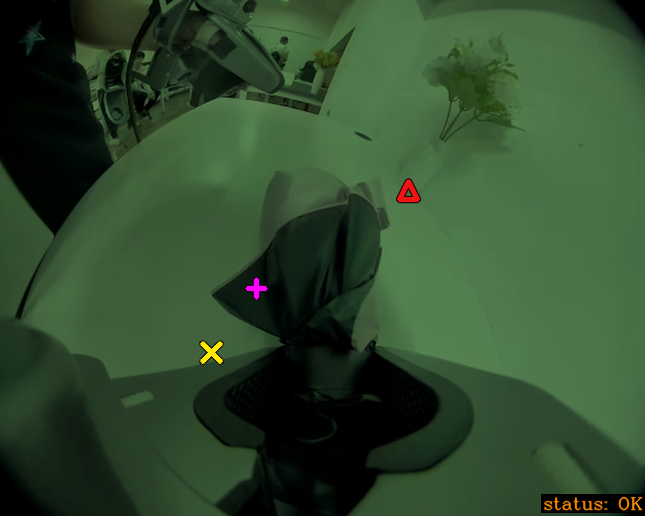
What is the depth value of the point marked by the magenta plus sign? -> 10.0 cm
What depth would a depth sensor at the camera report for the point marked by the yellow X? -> 9.2 cm
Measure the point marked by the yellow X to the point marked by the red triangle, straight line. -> 40.7 cm
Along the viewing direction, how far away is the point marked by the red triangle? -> 32.6 cm
